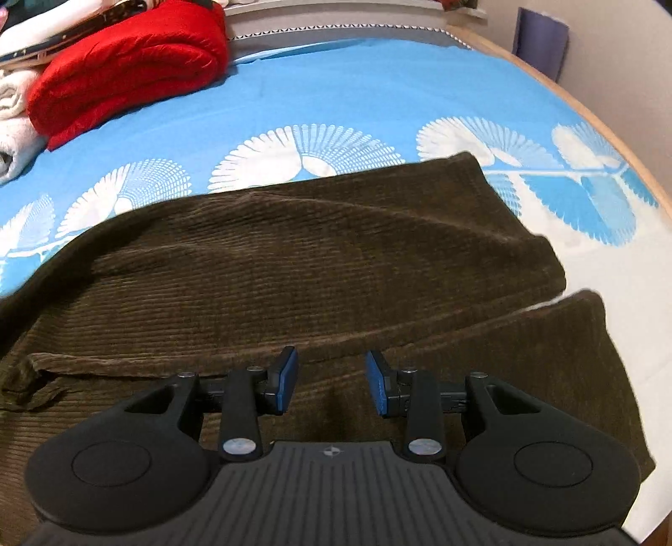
the surface at (362,68) depth from viewpoint ... 59 centimetres.
the surface at (104,255)-the surface at (293,134) closer to camera ... The surface at (104,255).
depth at the folded red blanket at (125,71) ... 46 centimetres.
the surface at (187,46) camera range ... 47 centimetres.
dist the surface at (104,255) to the folded red blanket at (125,71) ... 50 centimetres.
camera depth of the surface at (195,508) ... 4 centimetres.
range to the surface at (515,326) ... 25 centimetres.
